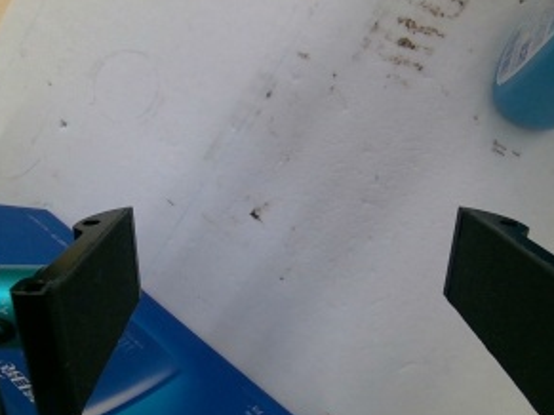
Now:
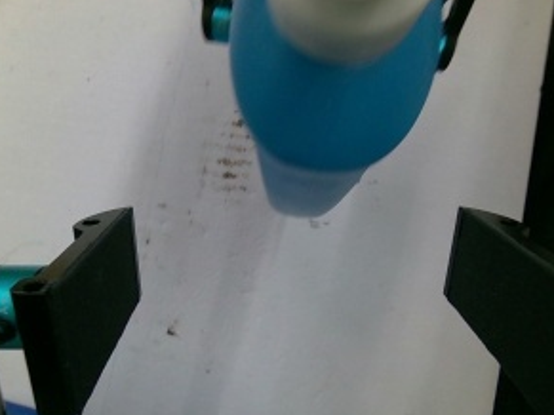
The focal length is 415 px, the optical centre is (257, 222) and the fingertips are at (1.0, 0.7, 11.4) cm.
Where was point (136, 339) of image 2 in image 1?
[210, 207]
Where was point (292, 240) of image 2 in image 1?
[457, 160]
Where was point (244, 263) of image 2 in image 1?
[381, 166]
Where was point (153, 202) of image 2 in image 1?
[292, 48]
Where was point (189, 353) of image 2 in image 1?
[267, 247]
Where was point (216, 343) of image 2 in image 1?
[304, 249]
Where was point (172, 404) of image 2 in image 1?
[223, 296]
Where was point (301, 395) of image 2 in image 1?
[386, 355]
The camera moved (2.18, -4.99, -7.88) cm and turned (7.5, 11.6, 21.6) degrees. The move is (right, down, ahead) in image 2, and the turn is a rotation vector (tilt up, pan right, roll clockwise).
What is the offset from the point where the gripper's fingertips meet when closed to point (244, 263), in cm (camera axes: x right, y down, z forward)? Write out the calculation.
Match in image 1: (381, 166)
Lens distortion: small
Corrected for the turn = (381, 166) rotated by (-7.5, -11.6, -21.6) degrees = (277, 196)
Parallax in y = 196 − 263 = -67 px
Pixels from centre = 196 − 222 = -26 px
Depth = (focal length × move down − pixels from centre × move ahead) / parallax = (415 × (-4.99) − (-26) × (-7.88)) / (-67) = (-2070.85 − 204.88) / (-67) = -2275.73 / (-67) = 34.0 cm
Right of the camera = (x − centre x) × depth / focal length = (244 − 257) × 34.0 / 415 = -1.1 cm
Down from the camera = (y − centre y) × depth / focal length = (263 − 222) × 34.0 / 415 = 3.4 cm
From the fingertips = (right, down, depth) − fingertips = (-1.1, 3.4, 34.0) − (1.0, 0.7, 11.4) = (-2.1, 2.7, 22.6) cm
Between the fingers? no
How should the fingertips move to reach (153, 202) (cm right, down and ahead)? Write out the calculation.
Match in image 1: (292, 48)
Lens distortion: small
Corrected for the turn = (292, 48) rotated by (-7.5, -11.6, -21.6) degrees = (155, 120)
Parallax in y = 120 − 202 = -82 px
Pixels from centre = 120 − 222 = -102 px
Depth = (focal length × move down − pixels from centre × move ahead) / parallax = (415 × (-4.99) − (-102) × (-7.88)) / (-82) = (-2070.85 − 803.76) / (-82) = -2874.61 / (-82) = 35.1 cm
Right of the camera = (x − centre x) × depth / focal length = (153 − 257) × 35.1 / 415 = -8.8 cm
Down from the camera = (y − centre y) × depth / focal length = (202 − 222) × 35.1 / 415 = -1.7 cm
From the fingertips = (right, down, depth) − fingertips = (-8.8, -1.7, 35.1) − (1.0, 0.7, 11.4) = (-9.8, -2.4, 23.7) cm
Between the fingers? no
